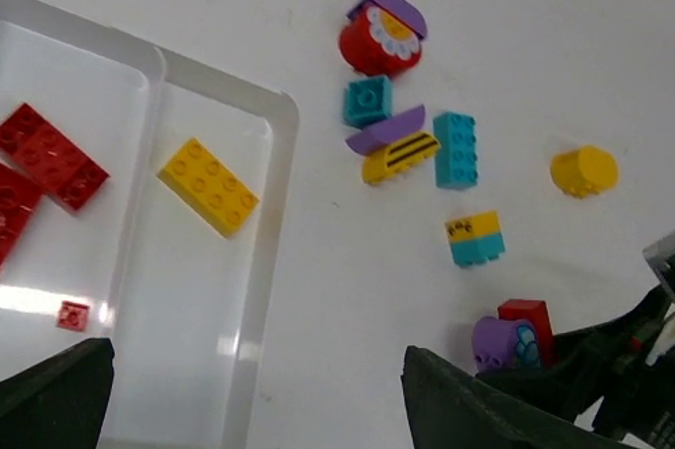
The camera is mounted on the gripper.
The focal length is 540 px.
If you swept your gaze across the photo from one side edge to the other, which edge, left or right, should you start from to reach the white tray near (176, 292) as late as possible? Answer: right
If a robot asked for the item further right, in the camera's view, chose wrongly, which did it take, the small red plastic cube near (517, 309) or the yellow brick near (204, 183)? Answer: the yellow brick
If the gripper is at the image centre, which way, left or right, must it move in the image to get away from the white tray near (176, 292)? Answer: right
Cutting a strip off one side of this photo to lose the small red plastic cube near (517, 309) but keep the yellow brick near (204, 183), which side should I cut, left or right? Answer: right
